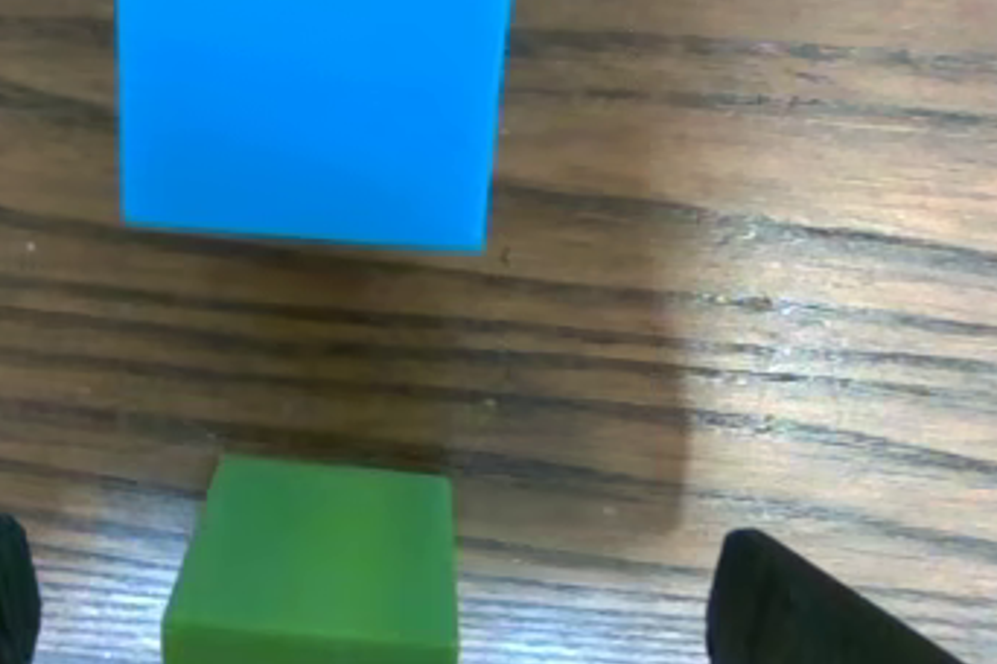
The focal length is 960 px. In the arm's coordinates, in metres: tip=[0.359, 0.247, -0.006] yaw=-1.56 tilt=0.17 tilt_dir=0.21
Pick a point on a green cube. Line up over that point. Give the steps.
Green cube: at (307, 621)
Spot straight below the gripper: (368, 570)
Gap right in the picture ≈ -0.004 m
Gap up in the picture ≈ 0.006 m (as if seen from straight overhead; perspective puts the point's pixel below the landing spot)
Picture right, in the arm's axes = (cos(yaw), sin(yaw)) = (cos(-1.56), sin(-1.56)) = (0.011, -1.000)
Picture up, in the arm's axes = (-sin(yaw), cos(yaw)) = (1.000, 0.011)
Move = gap right · picture right + gap up · picture up = -0.004 · (0.011, -1.000) + 0.006 · (1.000, 0.011) = (0.006, 0.004) m
Goal = tip + move = (0.359, 0.247) + (0.006, 0.004) = (0.365, 0.251) m
Distance to move = √(0.006² + 0.004²) = 0.007 m
Lined up before moving (within 0.02 m)? 0.007 < 0.02, so yes
